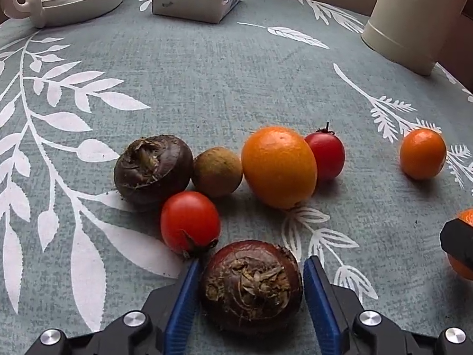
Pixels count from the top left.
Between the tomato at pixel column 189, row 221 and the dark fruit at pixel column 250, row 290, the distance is 3.7 centimeters.
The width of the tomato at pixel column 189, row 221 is 2.6 centimeters.
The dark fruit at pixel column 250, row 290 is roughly 4.0 centimeters across.
